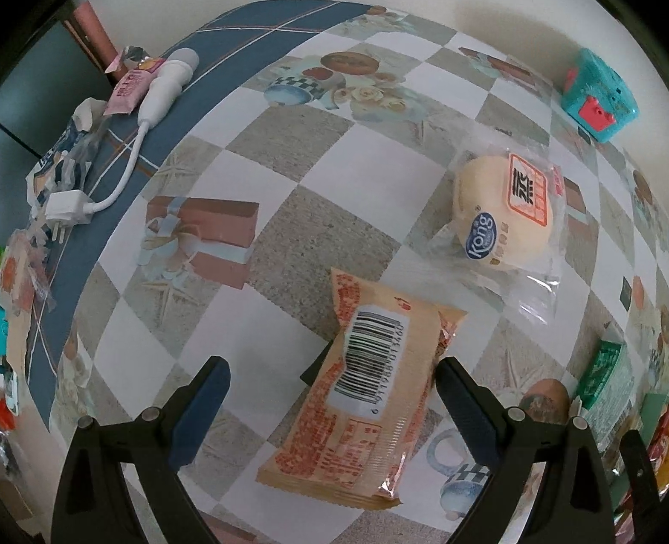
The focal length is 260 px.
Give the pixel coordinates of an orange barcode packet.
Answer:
[362,394]

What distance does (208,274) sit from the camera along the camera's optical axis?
0.134 m

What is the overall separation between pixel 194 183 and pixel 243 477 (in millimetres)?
183

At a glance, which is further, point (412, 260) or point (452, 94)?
point (452, 94)

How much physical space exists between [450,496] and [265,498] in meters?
0.103

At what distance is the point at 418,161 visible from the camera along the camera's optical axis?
0.473 ft

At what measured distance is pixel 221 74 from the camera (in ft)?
0.616

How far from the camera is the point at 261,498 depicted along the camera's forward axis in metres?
0.099

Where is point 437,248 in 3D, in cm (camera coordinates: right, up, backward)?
(5.4, 1.3, -13.0)

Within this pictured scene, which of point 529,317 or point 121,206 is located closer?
point 529,317

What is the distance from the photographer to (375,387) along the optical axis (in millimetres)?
86

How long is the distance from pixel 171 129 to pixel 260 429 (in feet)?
0.776

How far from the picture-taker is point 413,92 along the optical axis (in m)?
0.162

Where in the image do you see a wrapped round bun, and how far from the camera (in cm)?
[503, 211], 8.9 cm

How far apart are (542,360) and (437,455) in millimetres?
81

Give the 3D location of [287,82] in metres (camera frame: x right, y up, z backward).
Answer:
(-0.038, 0.157, -0.172)

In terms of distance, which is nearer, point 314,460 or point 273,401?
point 314,460

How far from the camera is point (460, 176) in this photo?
0.356 ft

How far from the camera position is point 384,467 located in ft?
0.257
